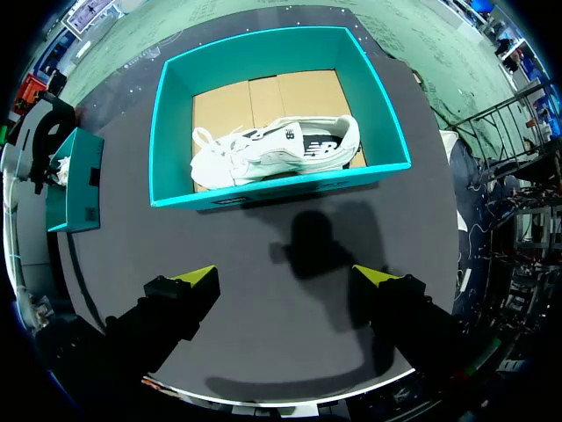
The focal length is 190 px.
Please tell me the depth of the point at (151, 156) as seen from the camera. Answer: It's about 22.0 centimetres away.
Estimate the distance from the camera to the point at (194, 251). Answer: Estimated at 34.6 centimetres.
Depth estimate for the point at (379, 192), please. Answer: The depth is 34.4 centimetres.
I want to know how far the point at (409, 102) is from the camera. Answer: Maybe 35.8 centimetres.
Give the depth of the point at (150, 220) relative to the camera. Answer: About 35.5 centimetres.
Not the pixel distance, the real one: how far is the point at (151, 156) from the point at (379, 192)? Answer: 41.4 centimetres
Compute the depth of the point at (181, 131) in camera coordinates. Answer: Somewhere near 31.2 centimetres.
